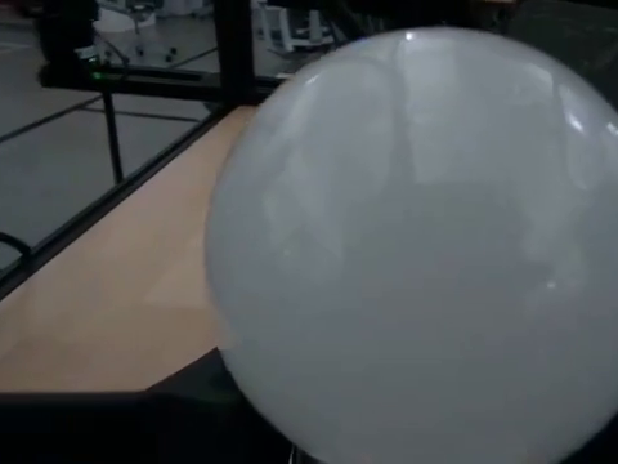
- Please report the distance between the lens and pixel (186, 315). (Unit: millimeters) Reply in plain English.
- Measured from the camera, pixel (186, 315) is 237 mm away.
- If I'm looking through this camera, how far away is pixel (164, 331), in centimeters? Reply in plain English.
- Seen from the camera, pixel (164, 331) lies at a depth of 22.6 cm.
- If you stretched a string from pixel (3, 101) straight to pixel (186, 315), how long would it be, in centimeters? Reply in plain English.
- Pixel (3, 101) and pixel (186, 315) sit about 313.0 cm from each other.
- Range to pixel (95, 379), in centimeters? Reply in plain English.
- The camera sees pixel (95, 379) at a depth of 20.1 cm.
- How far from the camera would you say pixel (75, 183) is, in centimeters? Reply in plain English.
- The distance from the camera to pixel (75, 183) is 189.9 cm.
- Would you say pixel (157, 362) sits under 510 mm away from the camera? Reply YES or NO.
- YES
